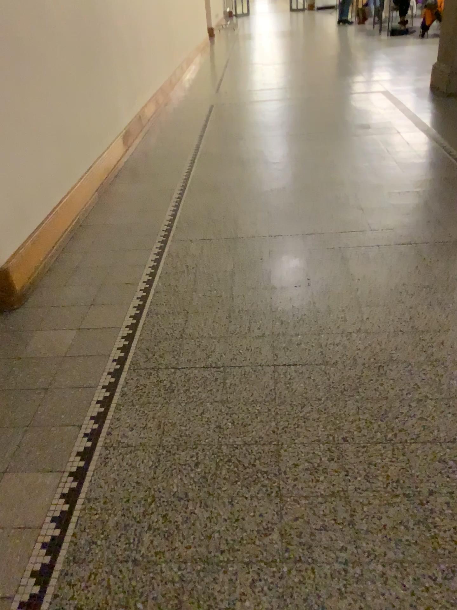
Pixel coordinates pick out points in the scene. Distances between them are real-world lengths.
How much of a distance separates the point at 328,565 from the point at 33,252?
6.91ft

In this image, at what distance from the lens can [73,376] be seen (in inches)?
80.0

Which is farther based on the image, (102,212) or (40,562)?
(102,212)

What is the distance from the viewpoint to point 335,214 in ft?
10.3

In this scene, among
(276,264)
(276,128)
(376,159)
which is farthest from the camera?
(276,128)

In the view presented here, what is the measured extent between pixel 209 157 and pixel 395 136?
165cm

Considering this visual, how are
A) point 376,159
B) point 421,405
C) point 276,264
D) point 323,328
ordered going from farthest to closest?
point 376,159 → point 276,264 → point 323,328 → point 421,405

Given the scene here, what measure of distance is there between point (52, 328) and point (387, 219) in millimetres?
2000

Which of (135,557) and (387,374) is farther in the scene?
(387,374)

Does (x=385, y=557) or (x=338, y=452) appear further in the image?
(x=338, y=452)

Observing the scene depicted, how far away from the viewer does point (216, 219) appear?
3.24m

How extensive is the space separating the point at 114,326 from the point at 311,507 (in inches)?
49.0

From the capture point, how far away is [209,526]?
4.67ft

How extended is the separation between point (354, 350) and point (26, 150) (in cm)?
201

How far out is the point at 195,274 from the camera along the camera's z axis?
8.77 feet

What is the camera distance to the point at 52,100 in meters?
3.09

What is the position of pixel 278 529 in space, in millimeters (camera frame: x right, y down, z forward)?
(142, 640, 1399)

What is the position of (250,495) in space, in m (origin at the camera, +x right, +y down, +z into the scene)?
(0.07, 0.59, 1.50)

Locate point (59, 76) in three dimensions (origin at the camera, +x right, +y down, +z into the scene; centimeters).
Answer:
(-108, -142, 322)

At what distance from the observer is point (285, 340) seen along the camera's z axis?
2119 mm

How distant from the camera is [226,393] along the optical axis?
1888 mm

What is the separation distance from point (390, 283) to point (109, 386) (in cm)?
138

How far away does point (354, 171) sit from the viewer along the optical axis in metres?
3.77
